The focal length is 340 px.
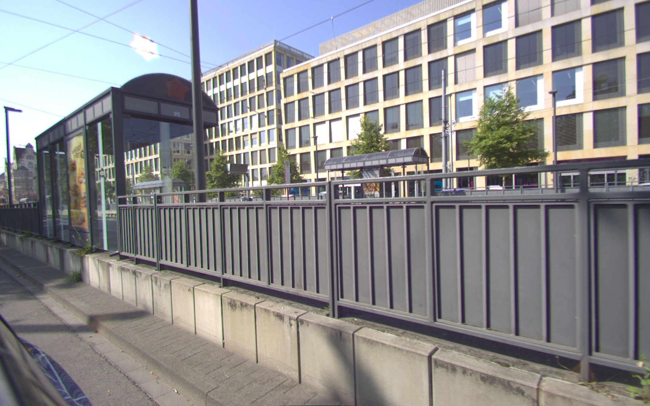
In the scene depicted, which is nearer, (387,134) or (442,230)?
(442,230)

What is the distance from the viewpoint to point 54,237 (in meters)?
7.86

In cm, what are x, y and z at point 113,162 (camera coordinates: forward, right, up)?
(510, -312, 58)

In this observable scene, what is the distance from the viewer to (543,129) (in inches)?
1154

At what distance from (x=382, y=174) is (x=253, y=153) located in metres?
56.1

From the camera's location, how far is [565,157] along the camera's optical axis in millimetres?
28247

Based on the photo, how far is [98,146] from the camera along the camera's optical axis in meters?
5.52

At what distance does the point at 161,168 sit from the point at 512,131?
85.4ft

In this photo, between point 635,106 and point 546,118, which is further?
point 546,118

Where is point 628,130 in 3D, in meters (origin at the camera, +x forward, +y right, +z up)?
(25.82, 23.56, 5.30)

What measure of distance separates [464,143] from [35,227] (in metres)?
27.5

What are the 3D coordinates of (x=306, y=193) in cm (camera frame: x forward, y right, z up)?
(249, -10, 6)

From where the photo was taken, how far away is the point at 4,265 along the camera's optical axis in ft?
28.0

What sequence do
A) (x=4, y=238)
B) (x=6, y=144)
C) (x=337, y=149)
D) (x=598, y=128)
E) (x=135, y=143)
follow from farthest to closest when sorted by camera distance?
(x=337, y=149), (x=598, y=128), (x=6, y=144), (x=4, y=238), (x=135, y=143)

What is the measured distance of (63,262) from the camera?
6.67 meters

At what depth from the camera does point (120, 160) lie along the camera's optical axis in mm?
5169

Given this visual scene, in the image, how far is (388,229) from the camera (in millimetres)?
13191

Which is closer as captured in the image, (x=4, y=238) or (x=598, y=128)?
(x=4, y=238)

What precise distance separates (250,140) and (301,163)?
92.6ft

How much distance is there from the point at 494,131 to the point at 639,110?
35.2 feet

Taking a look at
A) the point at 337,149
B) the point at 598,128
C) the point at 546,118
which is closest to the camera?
the point at 598,128

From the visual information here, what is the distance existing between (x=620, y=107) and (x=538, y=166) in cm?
677

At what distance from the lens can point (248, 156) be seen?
72.4m
